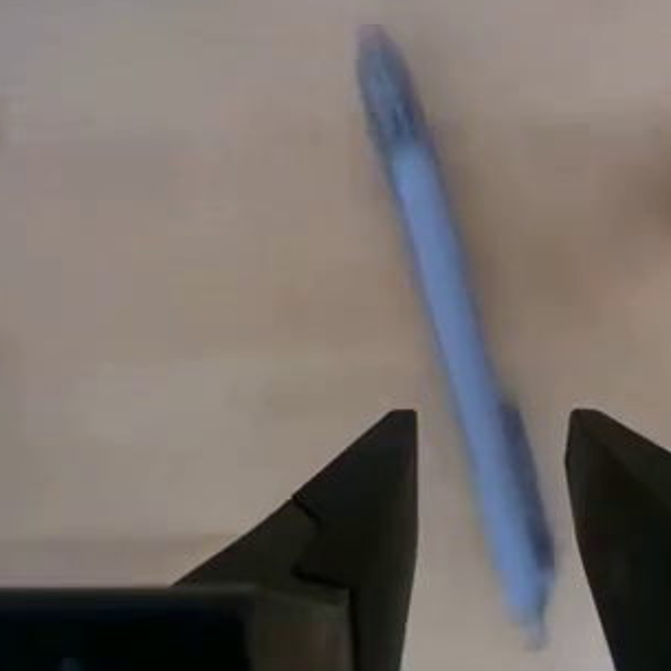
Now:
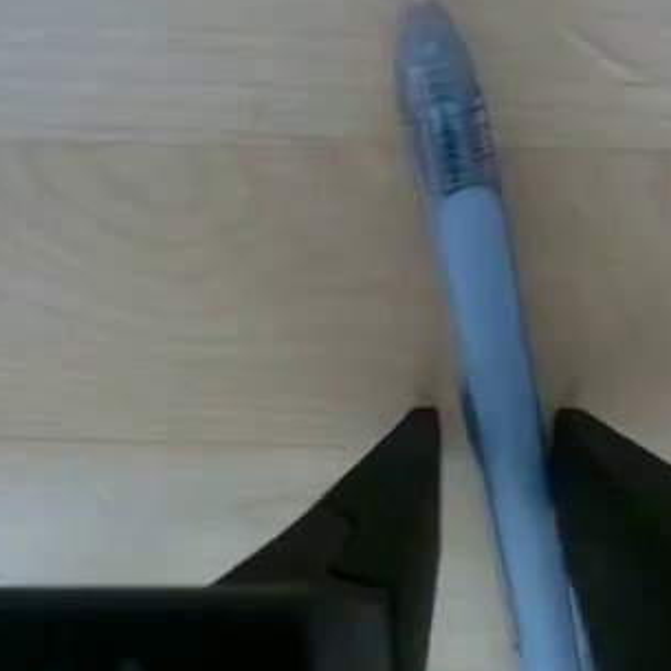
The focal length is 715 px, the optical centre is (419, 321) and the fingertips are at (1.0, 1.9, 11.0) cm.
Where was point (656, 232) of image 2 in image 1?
[536, 173]
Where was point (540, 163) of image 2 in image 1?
[457, 131]
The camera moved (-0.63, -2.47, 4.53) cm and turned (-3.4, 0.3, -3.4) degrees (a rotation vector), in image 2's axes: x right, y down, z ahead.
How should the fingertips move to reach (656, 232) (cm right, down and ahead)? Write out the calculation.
Match in image 1: (536, 173)
Lens distortion: small
Corrected for the turn = (536, 173) rotated by (3.4, -0.3, 3.4) degrees = (544, 136)
Disparity in x = 544 − 656 = -112 px
Pixels from centre = 544 − 419 = 125 px
Depth = (focal length × move right − pixels from centre × move ahead) / disparity = (715 × (-0.63) − 125 × 4.53) / (-112) = (-450.45 − 566.25) / (-112) = -1016.7 / (-112) = 9.1 cm
Right of the camera = (x − centre x) × depth / focal length = (656 − 419) × 9.1 / 715 = 3.0 cm
Down from the camera = (y − centre y) × depth / focal length = (232 − 321) × 9.1 / 715 = -1.1 cm
From the fingertips = (right, down, depth) − fingertips = (3.0, -1.1, 9.1) − (1.0, 1.9, 11.0) = (2.0, -3.0, -1.9) cm
Is that point where the fingertips would close? no
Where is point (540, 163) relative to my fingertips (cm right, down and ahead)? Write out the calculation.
Match in image 1: (457, 131)
Lens distortion: small
Corrected for the turn = (457, 131) rotated by (3.4, -0.3, 3.4) degrees = (467, 87)
Disparity in y = 87 − 163 = -76 px
Pixels from centre = 87 − 321 = -234 px
Depth = (focal length × move down − pixels from centre × move ahead) / disparity = (715 × (-2.47) − (-234) × 4.53) / (-76) = (-1766.05 − (-1060.02)) / (-76) = -706.03 / (-76) = 9.3 cm
Right of the camera = (x − centre x) × depth / focal length = (540 − 419) × 9.3 / 715 = 1.6 cm
Down from the camera = (y − centre y) × depth / focal length = (163 − 321) × 9.3 / 715 = -2.1 cm
From the fingertips = (right, down, depth) − fingertips = (1.6, -2.1, 9.3) − (1.0, 1.9, 11.0) = (0.6, -4.0, -1.7) cm
Is that point where the fingertips would close? no
